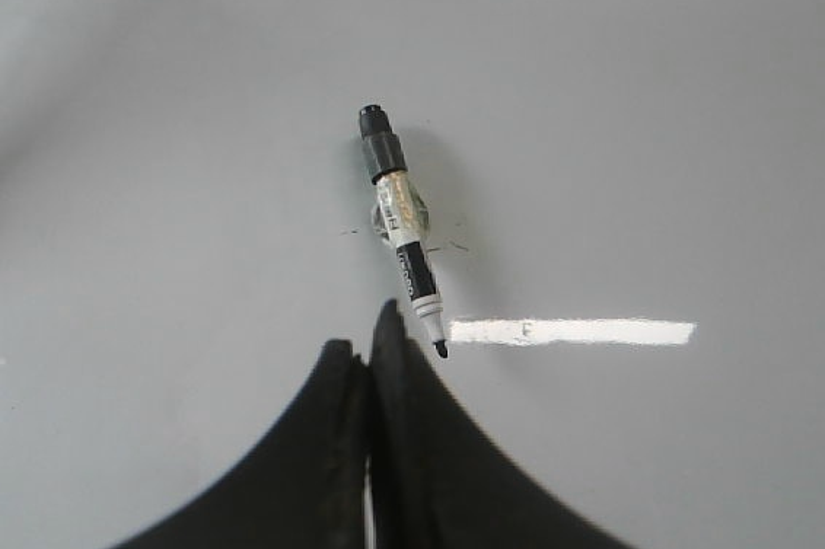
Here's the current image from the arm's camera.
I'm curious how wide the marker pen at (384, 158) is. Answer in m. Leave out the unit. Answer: 0.018
